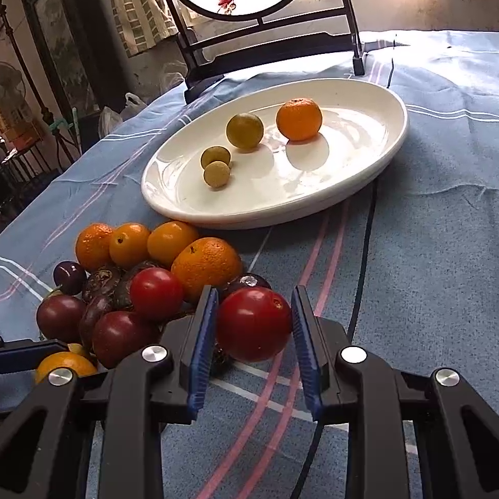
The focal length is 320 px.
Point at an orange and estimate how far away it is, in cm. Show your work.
Position in the image: (297, 116)
Edges: (275, 119), (322, 119)
Span in the image = 322 − 275 = 47 px
True span ≈ 4.5 cm
Distance from the camera = focal length × true span ÷ span in the image = 320 × 4.5 ÷ 47 = 30.6 cm
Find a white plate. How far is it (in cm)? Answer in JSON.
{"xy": [283, 181], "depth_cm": 26.2}
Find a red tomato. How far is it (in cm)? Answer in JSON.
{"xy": [254, 323], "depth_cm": 11.6}
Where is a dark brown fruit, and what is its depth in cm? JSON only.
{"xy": [60, 313], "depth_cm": 17.6}
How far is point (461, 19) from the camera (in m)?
0.81
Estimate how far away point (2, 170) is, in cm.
300.0
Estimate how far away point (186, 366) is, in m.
0.08
